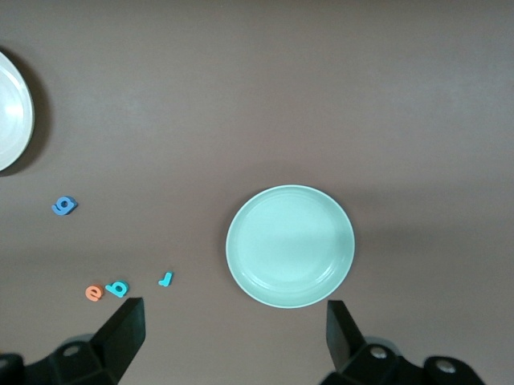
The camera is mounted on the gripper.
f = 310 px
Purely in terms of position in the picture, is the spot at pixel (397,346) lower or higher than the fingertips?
lower
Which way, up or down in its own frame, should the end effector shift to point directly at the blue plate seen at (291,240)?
down
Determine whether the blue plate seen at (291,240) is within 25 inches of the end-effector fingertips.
yes
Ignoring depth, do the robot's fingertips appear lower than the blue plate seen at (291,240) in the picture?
yes
